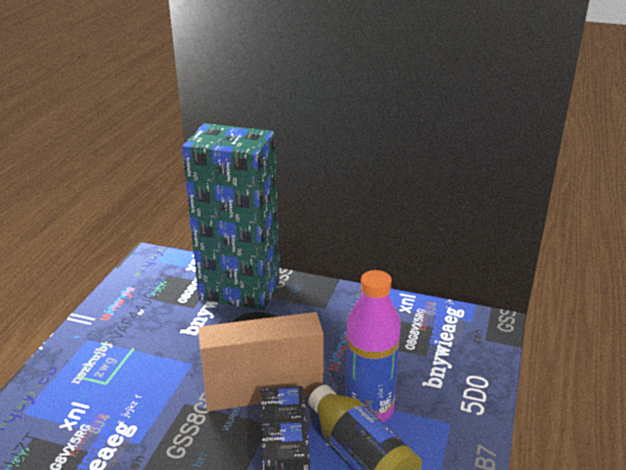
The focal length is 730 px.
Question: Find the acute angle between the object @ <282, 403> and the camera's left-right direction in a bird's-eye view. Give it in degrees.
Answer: 85 degrees

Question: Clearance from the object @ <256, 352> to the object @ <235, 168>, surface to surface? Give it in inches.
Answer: 5 inches

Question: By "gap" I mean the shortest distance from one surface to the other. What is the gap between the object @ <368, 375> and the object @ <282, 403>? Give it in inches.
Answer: 2 inches

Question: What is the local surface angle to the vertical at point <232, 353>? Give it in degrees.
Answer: 0 degrees

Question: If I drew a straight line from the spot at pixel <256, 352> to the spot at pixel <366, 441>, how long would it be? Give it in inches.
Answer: 6 inches

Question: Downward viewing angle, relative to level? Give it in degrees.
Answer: 33 degrees

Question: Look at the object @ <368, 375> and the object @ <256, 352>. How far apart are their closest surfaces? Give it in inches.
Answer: 1 inch

